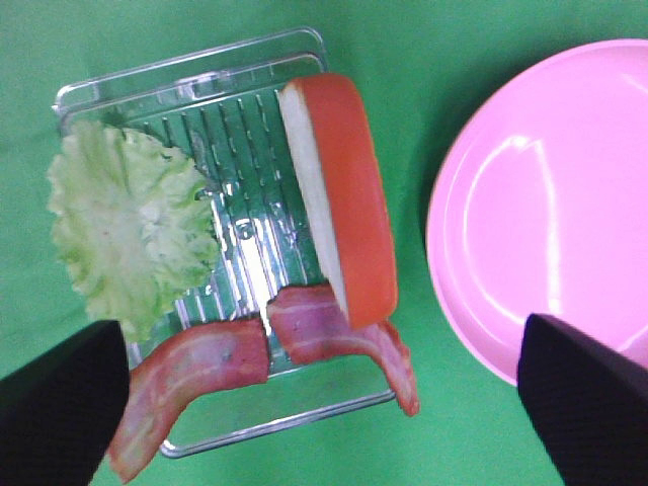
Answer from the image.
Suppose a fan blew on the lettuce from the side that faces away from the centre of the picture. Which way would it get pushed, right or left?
Right
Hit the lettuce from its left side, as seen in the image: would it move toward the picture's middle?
Yes
